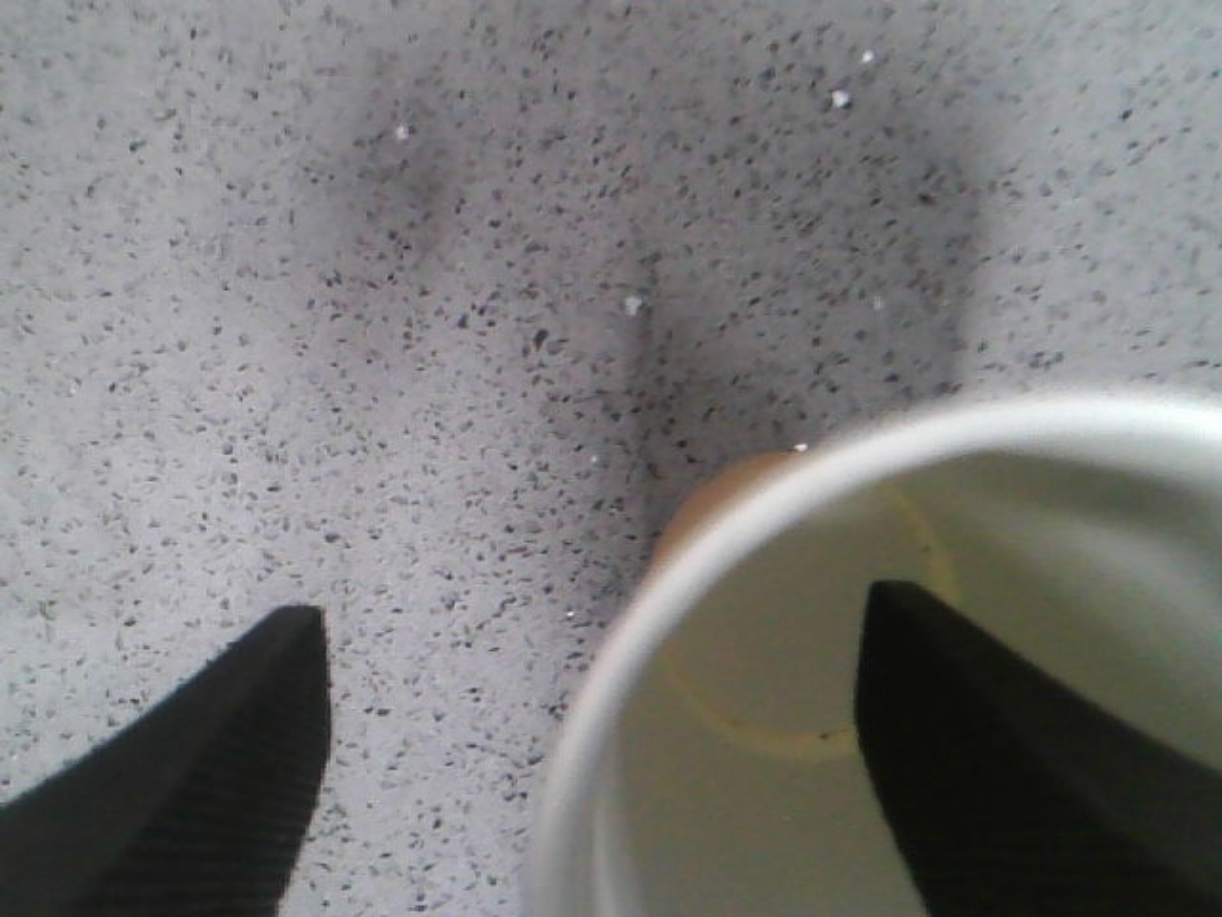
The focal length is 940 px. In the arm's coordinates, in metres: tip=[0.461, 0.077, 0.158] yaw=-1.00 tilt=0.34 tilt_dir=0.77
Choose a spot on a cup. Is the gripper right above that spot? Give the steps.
Cup: pixel (711, 793)
Going straight down, the gripper lands at: (609, 543)
Gap right in the image ~ 0.022 m
Gap up in the image ~ -0.050 m
Image right, in the arm's axes = (cos(yaw), sin(yaw)) = (cos(-1.00), sin(-1.00)) = (0.540, -0.841)
Image up, in the arm's axes = (-sin(yaw), cos(yaw)) = (0.841, 0.540)
Move = gap right * image right + gap up * image up = 0.022 * (0.540, -0.841) + (-0.050) * (0.841, 0.540) = (-0.030, -0.046) m
Target = tip + move = (0.461, 0.077) + (-0.030, -0.046) = (0.431, 0.031) m
Distance to move = sqrt((-0.030)**2 + (-0.046)**2) = 0.055 m
Lined up (within 0.02 m)? 0.055 >= 0.02, so no
